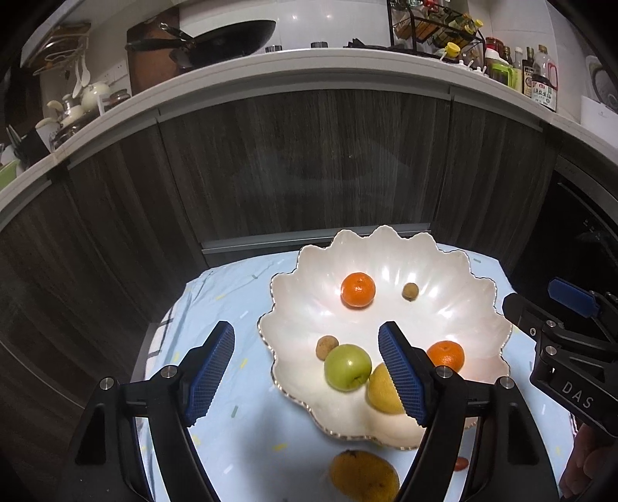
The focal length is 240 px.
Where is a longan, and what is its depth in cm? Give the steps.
Pixel: (326, 346)
Edges: (316, 355), (334, 336)
Span in the image = sqrt((334 - 316)^2 + (355 - 336)^2) = 26 px
Physical span ≈ 2.8 cm
Distance from the camera = focal length * physical span / span in the image = 240 * 2.8 / 26 = 25.8 cm
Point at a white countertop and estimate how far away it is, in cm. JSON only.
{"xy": [309, 62], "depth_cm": 27.9}
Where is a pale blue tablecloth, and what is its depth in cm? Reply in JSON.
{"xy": [240, 370], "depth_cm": 25.0}
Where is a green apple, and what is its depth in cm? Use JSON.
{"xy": [347, 366], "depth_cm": 20.4}
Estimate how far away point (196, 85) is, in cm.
28.9
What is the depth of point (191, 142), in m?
0.377
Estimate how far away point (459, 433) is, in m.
0.043
